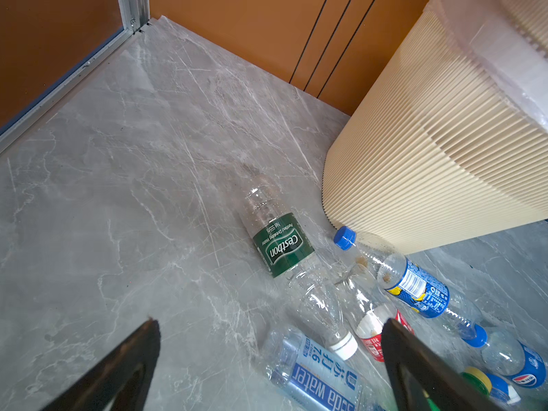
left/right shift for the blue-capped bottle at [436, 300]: right by 9.1 inches
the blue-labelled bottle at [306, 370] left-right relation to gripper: right
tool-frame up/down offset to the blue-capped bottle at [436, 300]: down by 6.7 inches
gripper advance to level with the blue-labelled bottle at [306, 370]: 2.8 inches
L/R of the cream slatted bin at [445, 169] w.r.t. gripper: right
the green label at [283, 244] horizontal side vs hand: right
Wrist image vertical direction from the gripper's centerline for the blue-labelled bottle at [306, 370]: down
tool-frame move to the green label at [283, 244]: right by 0.7 inches, down by 3.1 inches, forward by 6.4 inches
